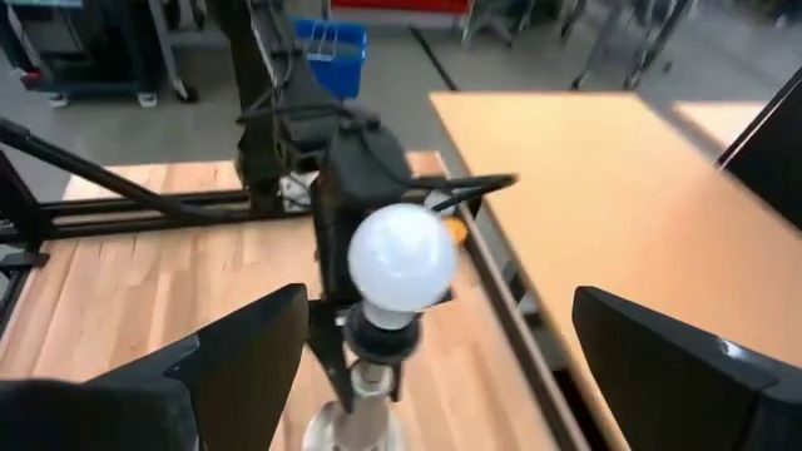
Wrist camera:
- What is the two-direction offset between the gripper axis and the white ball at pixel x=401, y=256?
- The in-plane displacement from the gripper axis to the white ball at pixel x=401, y=256 amounts to 0.012 m left and 0.039 m down.
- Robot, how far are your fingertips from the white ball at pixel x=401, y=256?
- About 0.119 m from the white ball at pixel x=401, y=256.
